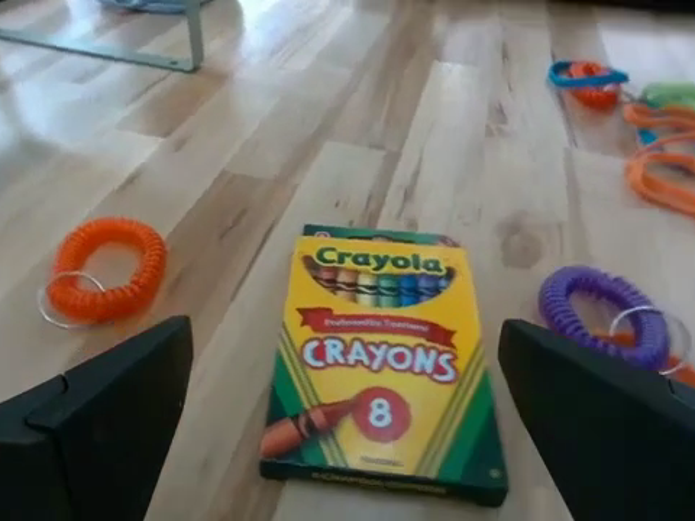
**Question:** Does the face-up Crayola box at (381, 417) measure wider than 150 mm? (yes/no)
**Answer:** No.

**Question:** When the orange coil at (91, 306) is moved to the face-up Crayola box at (381, 417), does it go right or left in the photo?
**Answer:** right

**Question:** Taking the purple coil at (575, 280) as the reference point, is the face-up Crayola box at (381, 417) to the right or to the left in the picture?
**Answer:** left

**Question:** Which vertical direction in the frame gets the purple coil at (575, 280) over to the face-up Crayola box at (381, 417)?
**Answer:** down

**Question:** Within the camera frame, is the face-up Crayola box at (381, 417) situated up or down from the orange coil at (91, 306)?
**Answer:** down

